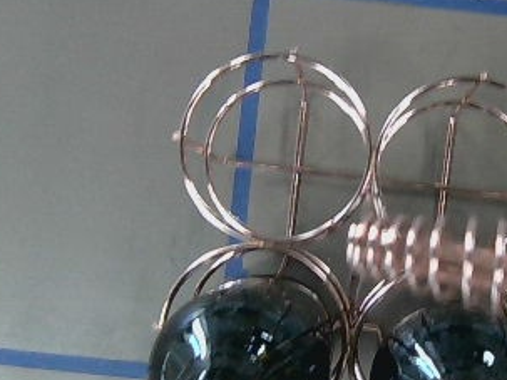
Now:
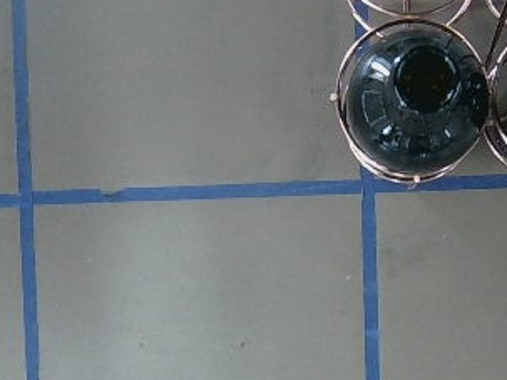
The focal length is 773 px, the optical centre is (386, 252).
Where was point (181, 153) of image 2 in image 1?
[8, 311]
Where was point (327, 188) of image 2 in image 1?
hidden
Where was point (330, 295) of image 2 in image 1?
out of view
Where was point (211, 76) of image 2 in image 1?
[56, 226]
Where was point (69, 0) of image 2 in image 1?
out of view
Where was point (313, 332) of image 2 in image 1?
out of view
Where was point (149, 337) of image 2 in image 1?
out of view
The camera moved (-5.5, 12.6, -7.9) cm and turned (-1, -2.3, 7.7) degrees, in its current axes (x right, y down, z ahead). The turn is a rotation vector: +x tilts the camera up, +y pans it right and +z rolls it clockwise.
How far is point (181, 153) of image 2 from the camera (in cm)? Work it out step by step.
Match in image 1: (8, 311)
Lens distortion: small
Without the rotation = (8, 311) rotated by (1, 2.3, -7.7) degrees = (56, 344)
Shift in y = 344 - 153 = 191 px
Pixels from centre = 344 - 252 = 92 px
Depth = (focal length × move down - pixels from centre × move ahead) / shift = (773 × 12.6 - 92 × (-7.9)) / 191 = (9739.8 - (-726.8)) / 191 = 10466.6 / 191 = 54.8 cm
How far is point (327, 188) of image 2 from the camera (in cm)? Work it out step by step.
Match in image 1: hidden, so can't triangulate
Depth ≈ 54.8 cm
